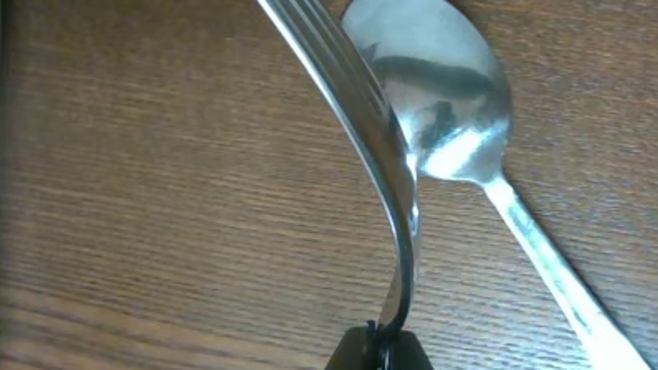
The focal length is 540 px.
Input: Say whether the surface at x=0, y=369 is located less than 39 cm from the camera that shot this.
Output: Yep.
Input: What depth does the camera see the surface at x=531, y=90 at in centimeters? Digits only.
Output: 16.3
Input: The surface at x=248, y=9 is how far from the surface at x=657, y=258 in centimeters? Digits only.
Output: 15.6
Input: Kindly provide the distance between the surface at x=95, y=172 and the surface at x=43, y=28. I need it in centimeters. Digits only.
Output: 5.0
